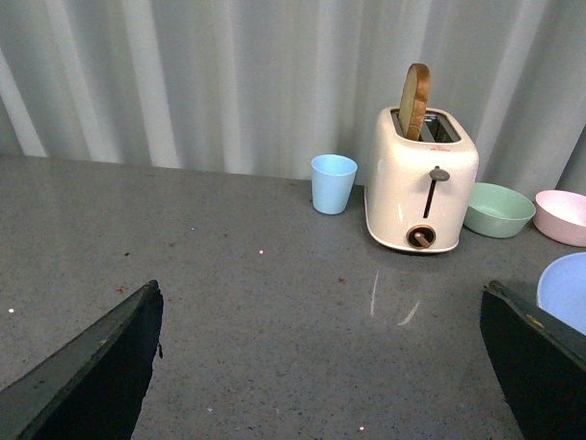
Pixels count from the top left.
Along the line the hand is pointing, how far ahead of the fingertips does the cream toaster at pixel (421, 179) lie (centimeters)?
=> 37.2 centimeters
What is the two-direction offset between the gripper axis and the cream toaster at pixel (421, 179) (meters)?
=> right by 0.168 meters; down by 0.140 meters
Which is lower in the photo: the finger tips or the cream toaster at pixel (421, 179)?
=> the finger tips
